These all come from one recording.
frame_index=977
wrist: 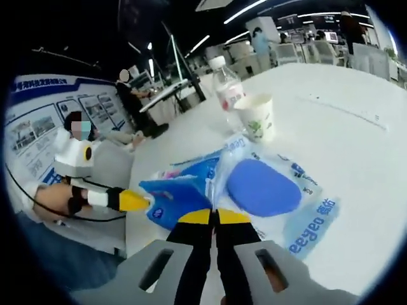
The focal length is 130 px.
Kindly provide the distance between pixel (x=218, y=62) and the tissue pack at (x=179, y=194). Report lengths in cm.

roughly 24.1 cm

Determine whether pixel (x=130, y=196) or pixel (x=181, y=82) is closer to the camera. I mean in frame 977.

Pixel (x=130, y=196) is closer.

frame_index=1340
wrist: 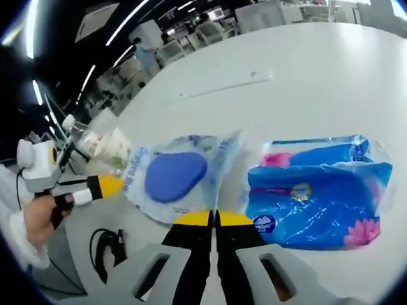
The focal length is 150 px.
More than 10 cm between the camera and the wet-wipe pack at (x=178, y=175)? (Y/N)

Y.

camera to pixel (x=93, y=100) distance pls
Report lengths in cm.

Estimated at 379.2 cm.

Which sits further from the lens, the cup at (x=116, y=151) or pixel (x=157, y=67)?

Pixel (x=157, y=67) is farther.

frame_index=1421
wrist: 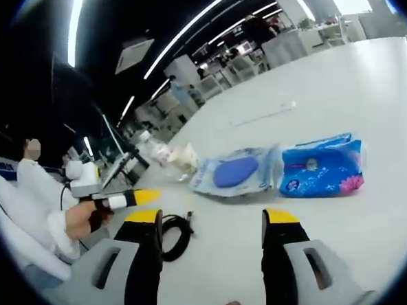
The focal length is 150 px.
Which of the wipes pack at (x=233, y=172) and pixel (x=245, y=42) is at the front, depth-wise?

It's the wipes pack at (x=233, y=172).

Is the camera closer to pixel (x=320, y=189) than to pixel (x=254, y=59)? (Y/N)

Y.

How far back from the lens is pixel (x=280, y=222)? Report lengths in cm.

It's 8.0 cm away.

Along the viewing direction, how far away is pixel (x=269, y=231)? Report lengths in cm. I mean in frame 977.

Its depth is about 10.4 cm.

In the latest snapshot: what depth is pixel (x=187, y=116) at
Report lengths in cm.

That's 481.6 cm.

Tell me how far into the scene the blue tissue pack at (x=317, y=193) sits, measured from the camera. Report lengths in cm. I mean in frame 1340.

I'd say 9.3 cm.

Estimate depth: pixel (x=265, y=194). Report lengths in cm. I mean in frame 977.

It's about 14.7 cm away.

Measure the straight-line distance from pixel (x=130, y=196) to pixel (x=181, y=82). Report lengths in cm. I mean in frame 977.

My estimate is 54.1 cm.

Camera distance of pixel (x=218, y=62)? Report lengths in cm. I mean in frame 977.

Around 22.5 cm.

